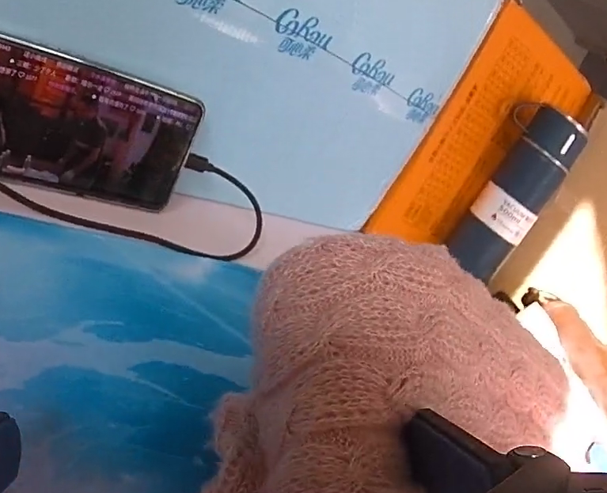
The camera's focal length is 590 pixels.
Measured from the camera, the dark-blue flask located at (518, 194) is 573 mm away.
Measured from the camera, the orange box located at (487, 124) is 582 mm away.
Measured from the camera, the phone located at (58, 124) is 287 mm away.
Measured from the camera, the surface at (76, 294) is 235 mm away.
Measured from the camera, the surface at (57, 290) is 228 mm away.
